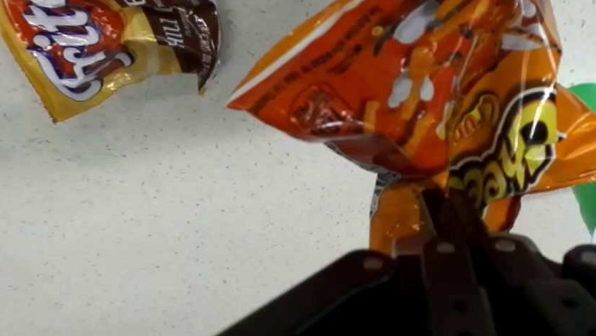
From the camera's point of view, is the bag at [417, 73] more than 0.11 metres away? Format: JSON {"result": true}
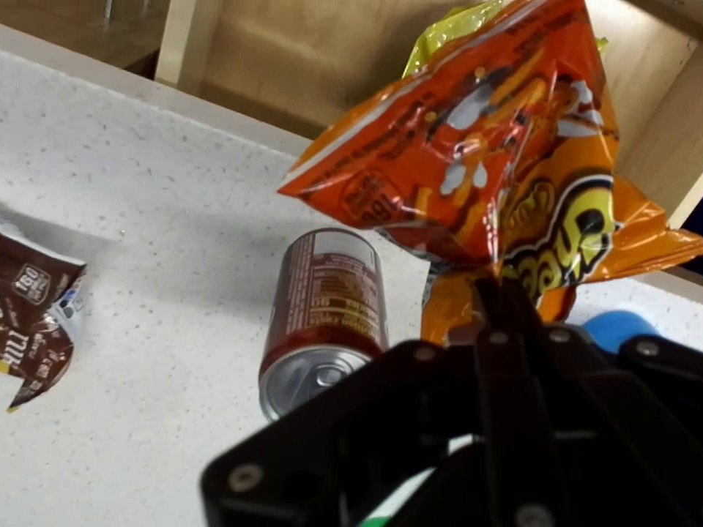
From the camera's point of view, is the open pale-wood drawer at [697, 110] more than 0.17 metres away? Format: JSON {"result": true}
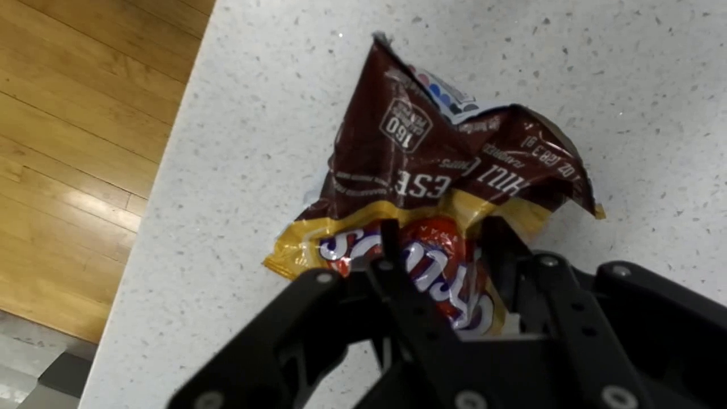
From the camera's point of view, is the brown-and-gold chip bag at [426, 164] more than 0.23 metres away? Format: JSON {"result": false}
